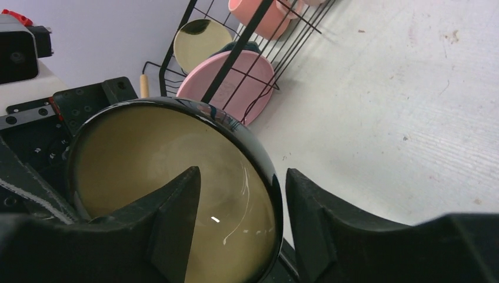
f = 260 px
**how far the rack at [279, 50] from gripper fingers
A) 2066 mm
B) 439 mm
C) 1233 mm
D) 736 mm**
B)

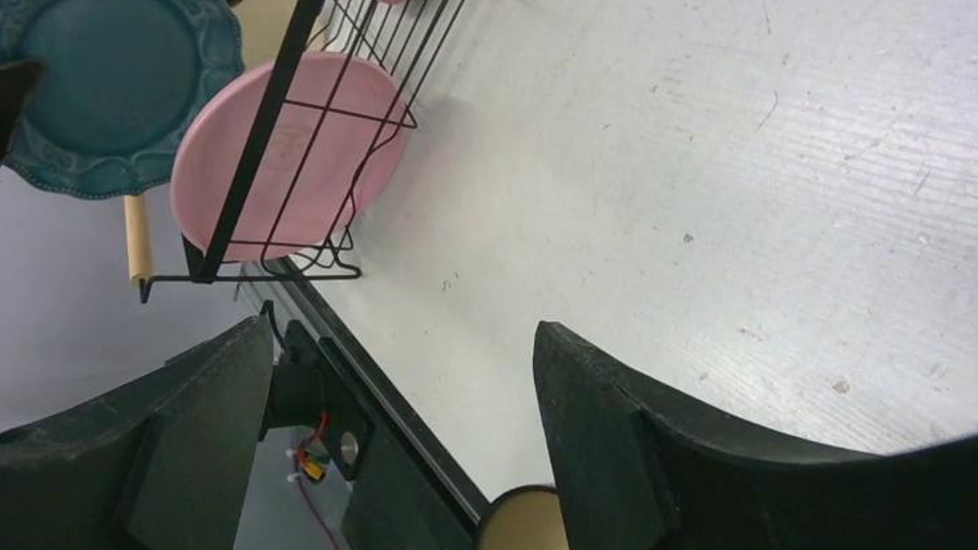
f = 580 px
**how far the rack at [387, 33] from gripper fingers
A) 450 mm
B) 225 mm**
A)

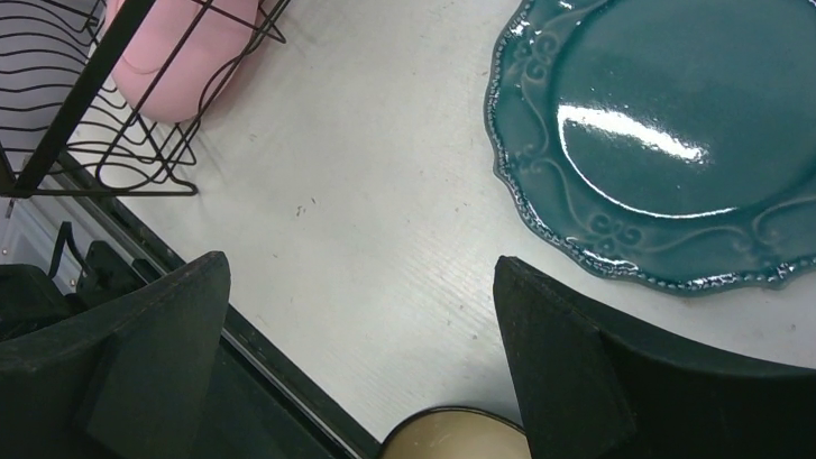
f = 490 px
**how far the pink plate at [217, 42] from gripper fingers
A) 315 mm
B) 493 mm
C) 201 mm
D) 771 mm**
A)

